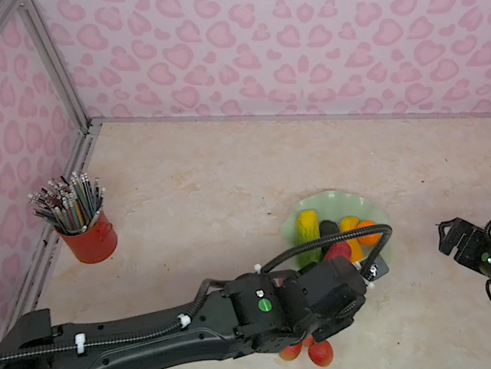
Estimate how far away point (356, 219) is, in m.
0.99
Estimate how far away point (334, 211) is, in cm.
99.4
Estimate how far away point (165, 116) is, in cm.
126.6
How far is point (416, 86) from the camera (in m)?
1.20
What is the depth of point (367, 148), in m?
1.18
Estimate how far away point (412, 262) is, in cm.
96.2
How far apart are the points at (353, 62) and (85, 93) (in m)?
0.69
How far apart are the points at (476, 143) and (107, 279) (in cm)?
93.8
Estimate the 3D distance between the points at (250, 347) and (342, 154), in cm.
70.9
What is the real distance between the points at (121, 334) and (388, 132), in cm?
91.1
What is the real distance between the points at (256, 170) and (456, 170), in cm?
49.1
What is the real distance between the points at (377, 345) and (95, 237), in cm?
57.9
